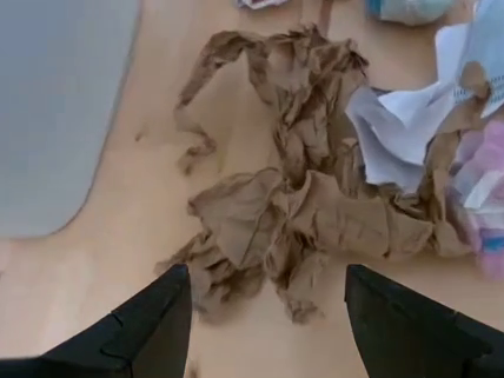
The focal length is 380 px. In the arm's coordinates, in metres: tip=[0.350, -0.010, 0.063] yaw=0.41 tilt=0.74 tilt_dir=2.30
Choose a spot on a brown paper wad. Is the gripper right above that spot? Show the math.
Brown paper wad: pixel (294, 212)
Spot straight below the gripper: (295, 299)
Gap right in the picture ≈ 0.002 m
Gap up in the picture ≈ 0.035 m
Picture right, in the arm's axes = (cos(yaw), sin(yaw)) = (cos(0.41), sin(0.41)) = (0.917, 0.399)
Picture up, in the arm's axes = (-sin(yaw), cos(yaw)) = (-0.399, 0.917)
Move = gap right × picture right + gap up × picture up = 0.002 × (0.917, 0.399) + 0.035 × (-0.399, 0.917) = (-0.012, 0.033) m
Target = tip + move = (0.350, -0.010) + (-0.012, 0.033) = (0.338, 0.023) m
Length of the move = √((-0.012)² + 0.033²) = 0.035 m
Lined up (within 0.02 m)? 0.035 ≥ 0.02, so no
